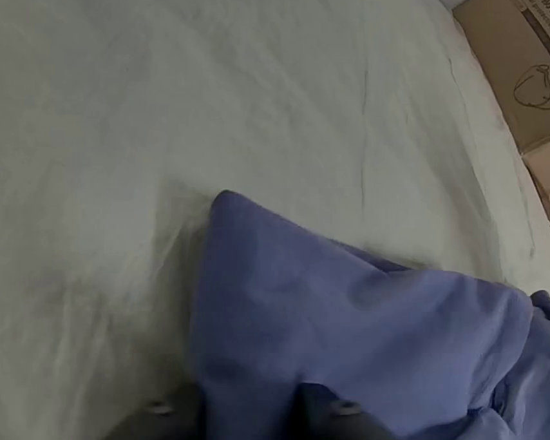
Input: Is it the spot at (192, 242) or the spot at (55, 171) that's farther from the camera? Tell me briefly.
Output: The more distant is the spot at (192, 242).
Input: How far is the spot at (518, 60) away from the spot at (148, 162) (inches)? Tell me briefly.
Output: About 41.5 inches, straight-line.
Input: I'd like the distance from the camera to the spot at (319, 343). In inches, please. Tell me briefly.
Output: It's 4.6 inches away.
